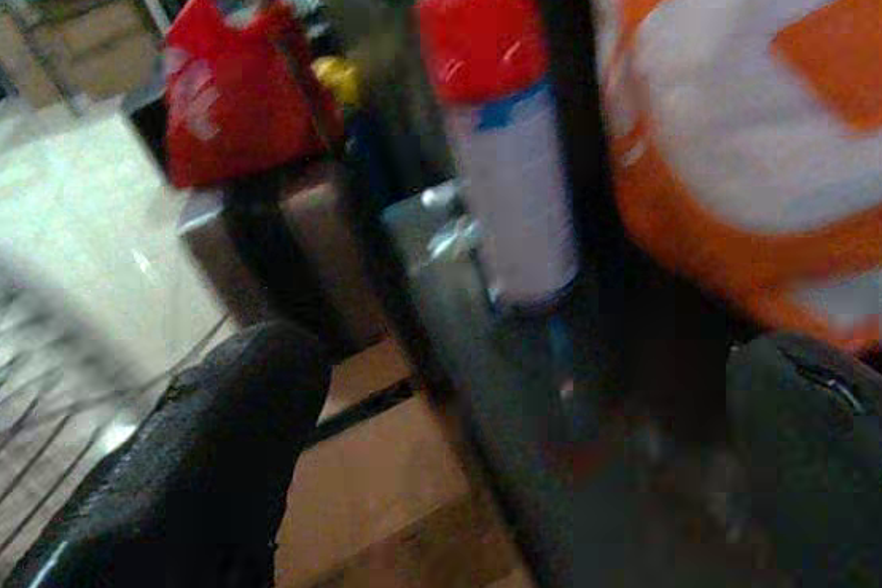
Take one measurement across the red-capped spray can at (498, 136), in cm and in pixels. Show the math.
Real size ≈ 6.5 cm
Endpoints: (453, 149), (554, 122)
Size in the image = √((554 − 453)² + (149 − 122)²) = 105 px
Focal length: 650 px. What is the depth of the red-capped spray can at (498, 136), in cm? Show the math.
Distance from the camera = focal length × real size / size in the image = 650 × 6.5 / 105 = 40.2 cm
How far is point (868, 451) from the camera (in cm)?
6.8
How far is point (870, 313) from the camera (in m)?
0.336
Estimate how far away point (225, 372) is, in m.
0.077
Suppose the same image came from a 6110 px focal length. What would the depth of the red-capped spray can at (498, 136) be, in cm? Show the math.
Distance from the camera = focal length × real size / size in the image = 6110 × 6.5 / 105 = 378.2 cm
